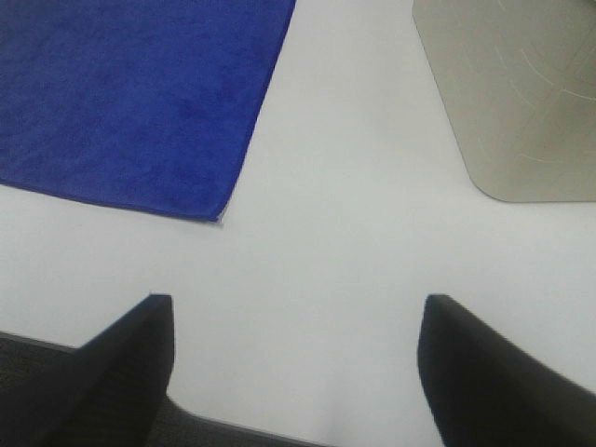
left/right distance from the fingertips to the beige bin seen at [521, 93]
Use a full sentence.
The TCP must translate sideways to align with the beige bin seen at [521, 93], by 156 mm right.
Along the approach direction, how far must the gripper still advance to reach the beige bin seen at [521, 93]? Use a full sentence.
Along the gripper's pointing direction, the beige bin seen at [521, 93] lies ahead of the fingertips by 220 mm.
